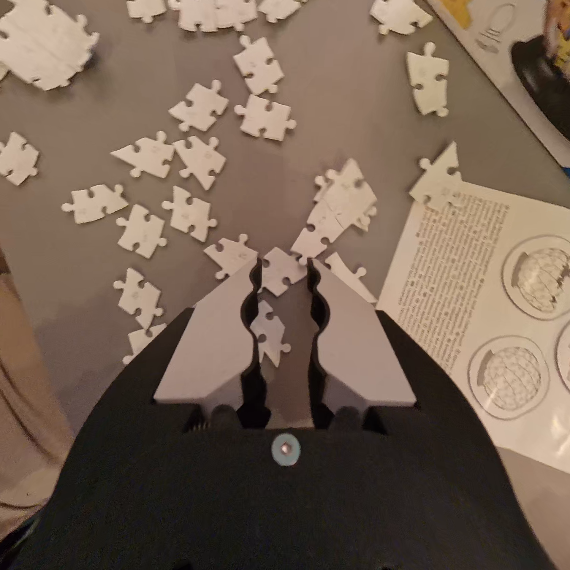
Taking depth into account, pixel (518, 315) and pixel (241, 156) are 20.6 cm apart.
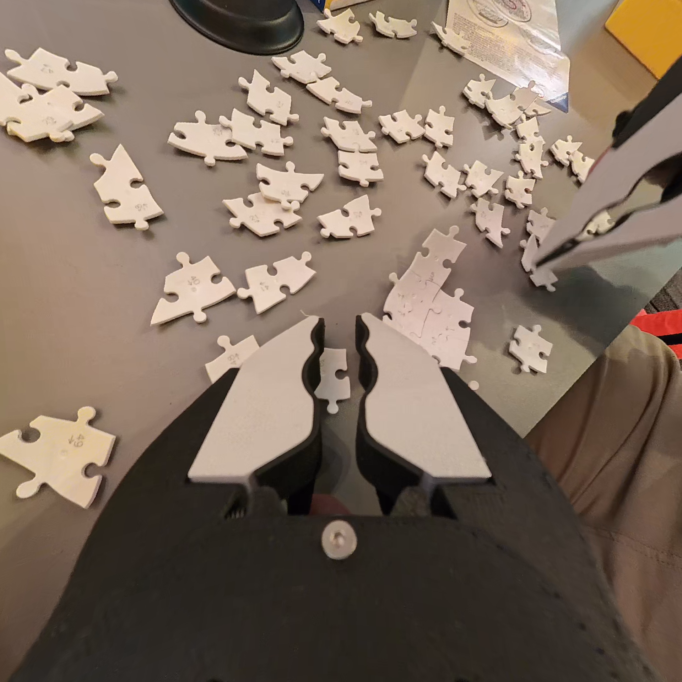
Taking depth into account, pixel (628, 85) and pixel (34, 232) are 61.0 cm apart.
